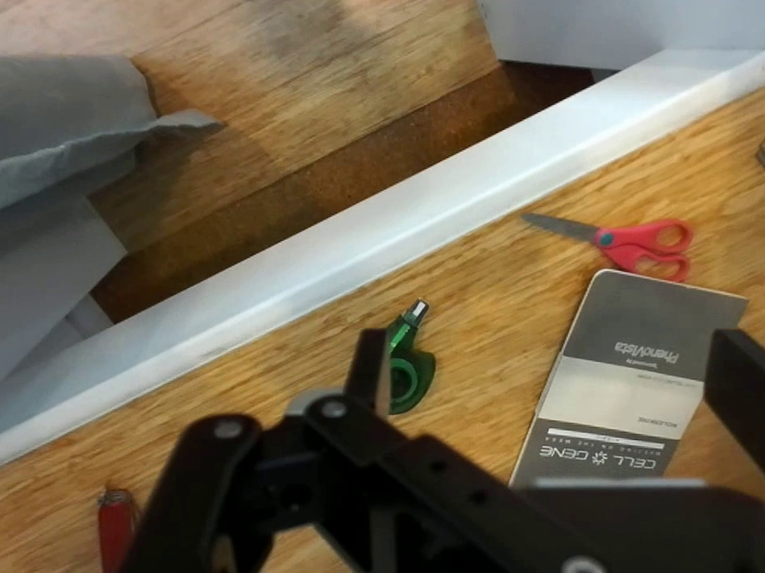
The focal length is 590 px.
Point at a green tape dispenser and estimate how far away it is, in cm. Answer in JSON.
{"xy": [413, 362], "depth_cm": 40.4}
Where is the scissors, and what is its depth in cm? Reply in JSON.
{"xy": [632, 247], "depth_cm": 40.7}
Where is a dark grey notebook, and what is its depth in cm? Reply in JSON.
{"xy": [621, 396], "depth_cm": 44.8}
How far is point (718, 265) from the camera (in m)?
0.43
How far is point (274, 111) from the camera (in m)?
1.05
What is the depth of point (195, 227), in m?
1.10
